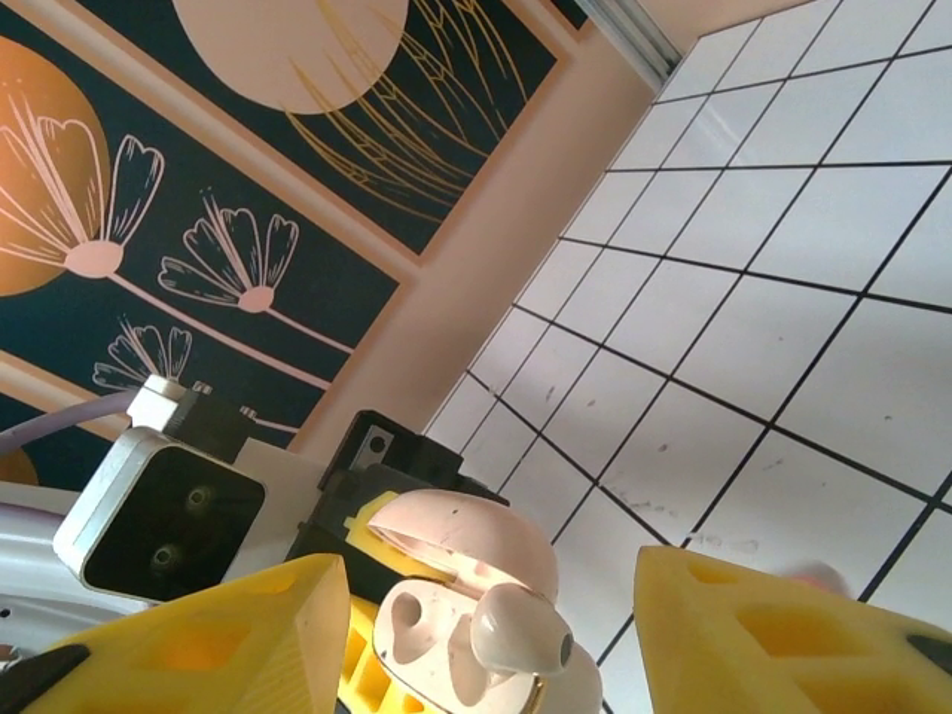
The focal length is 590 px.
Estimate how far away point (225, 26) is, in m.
0.620
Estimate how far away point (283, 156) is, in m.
0.674
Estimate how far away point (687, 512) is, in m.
0.383
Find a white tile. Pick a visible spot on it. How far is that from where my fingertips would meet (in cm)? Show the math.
Where the fingertips would meet: at (488, 580), depth ≈ 9.3 cm
White tile: at (771, 326), depth ≈ 40.9 cm
Ahead = object depth - fingertip depth = 40.9 - 9.3 = 31.6 cm
Right of the fingertips ≈ 20.5 cm
Down from the fingertips ≈ -6.0 cm
Distance = √(ahead² + right² + down²) = √(31.6² + 20.5² + (-6.0)²) = 38.1 cm
